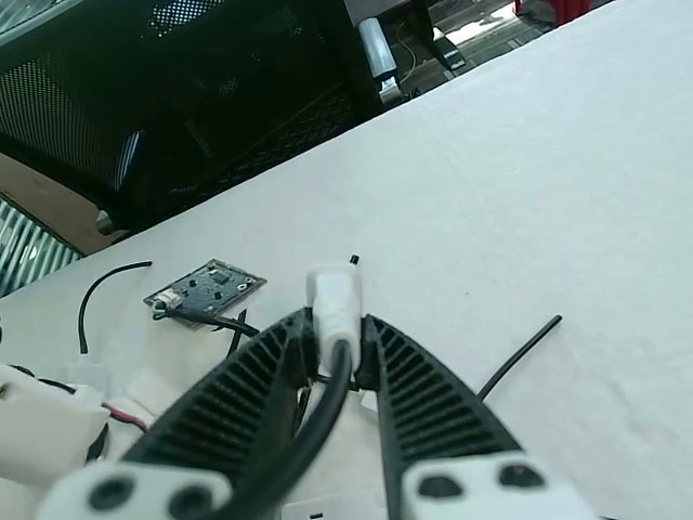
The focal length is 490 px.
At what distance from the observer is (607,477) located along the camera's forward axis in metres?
0.216

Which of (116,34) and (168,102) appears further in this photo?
(168,102)

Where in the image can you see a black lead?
(339, 373)

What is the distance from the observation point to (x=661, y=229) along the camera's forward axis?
0.279 metres

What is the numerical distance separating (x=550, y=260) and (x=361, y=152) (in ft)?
0.649

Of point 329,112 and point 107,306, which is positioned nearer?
point 107,306

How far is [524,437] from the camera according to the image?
239 mm

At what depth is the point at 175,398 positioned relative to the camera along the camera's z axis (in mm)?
332

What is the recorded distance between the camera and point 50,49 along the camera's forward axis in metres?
0.496

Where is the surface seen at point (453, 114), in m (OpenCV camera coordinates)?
(0.080, -0.122, 0.410)

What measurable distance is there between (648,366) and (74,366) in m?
0.349

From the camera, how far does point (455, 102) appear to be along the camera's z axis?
1.376ft

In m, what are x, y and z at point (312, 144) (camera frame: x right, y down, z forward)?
(-0.065, -0.163, 0.688)

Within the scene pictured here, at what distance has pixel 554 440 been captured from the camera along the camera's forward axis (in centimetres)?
23.3

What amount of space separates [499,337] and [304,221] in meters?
0.188

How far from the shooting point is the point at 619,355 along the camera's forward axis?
245 millimetres

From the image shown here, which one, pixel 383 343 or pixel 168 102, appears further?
pixel 168 102

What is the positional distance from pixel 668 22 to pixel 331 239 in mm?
316
